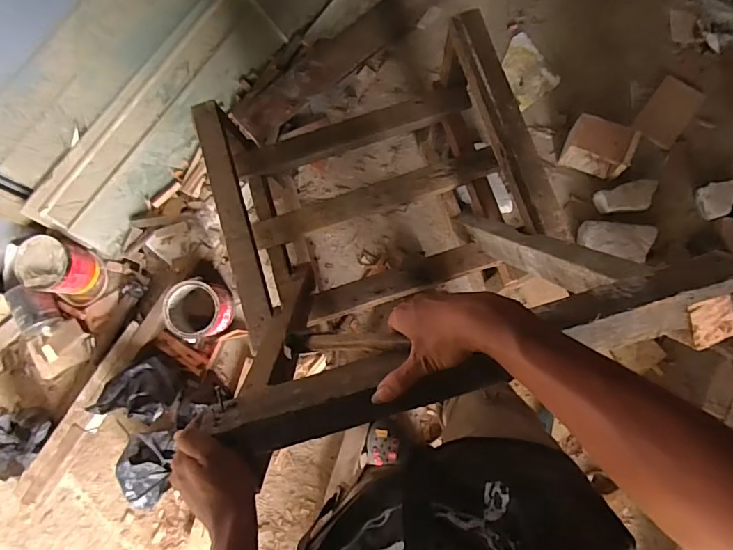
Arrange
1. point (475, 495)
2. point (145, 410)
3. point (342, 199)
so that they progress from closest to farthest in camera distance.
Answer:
point (475, 495) → point (342, 199) → point (145, 410)

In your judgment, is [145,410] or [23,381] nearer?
[145,410]

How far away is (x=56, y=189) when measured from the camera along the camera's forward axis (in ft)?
4.334

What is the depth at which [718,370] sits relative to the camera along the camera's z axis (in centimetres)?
122.2

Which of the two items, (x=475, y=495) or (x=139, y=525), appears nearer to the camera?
(x=475, y=495)

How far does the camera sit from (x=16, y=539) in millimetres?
1387

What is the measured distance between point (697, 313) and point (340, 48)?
1314 millimetres

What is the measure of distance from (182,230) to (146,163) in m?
0.218

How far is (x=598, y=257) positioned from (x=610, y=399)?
1.196ft

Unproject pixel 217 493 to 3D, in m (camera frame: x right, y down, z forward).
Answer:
(-0.135, 0.198, 0.432)

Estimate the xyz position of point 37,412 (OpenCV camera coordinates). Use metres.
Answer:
(-0.906, 0.378, 1.308)

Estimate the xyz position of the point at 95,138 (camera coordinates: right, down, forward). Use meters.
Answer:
(-0.759, -0.384, 1.336)

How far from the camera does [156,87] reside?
1.374 m

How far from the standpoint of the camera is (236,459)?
1.491 ft

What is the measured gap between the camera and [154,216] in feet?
4.793

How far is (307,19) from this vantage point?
1.513m

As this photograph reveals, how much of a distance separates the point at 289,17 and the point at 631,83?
103.8cm

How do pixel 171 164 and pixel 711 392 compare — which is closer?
pixel 711 392

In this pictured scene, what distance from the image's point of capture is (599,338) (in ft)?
1.523

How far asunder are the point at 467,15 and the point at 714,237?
929mm

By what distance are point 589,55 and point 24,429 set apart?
6.236ft

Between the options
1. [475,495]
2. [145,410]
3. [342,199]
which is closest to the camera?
[475,495]

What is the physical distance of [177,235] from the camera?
146.3 cm
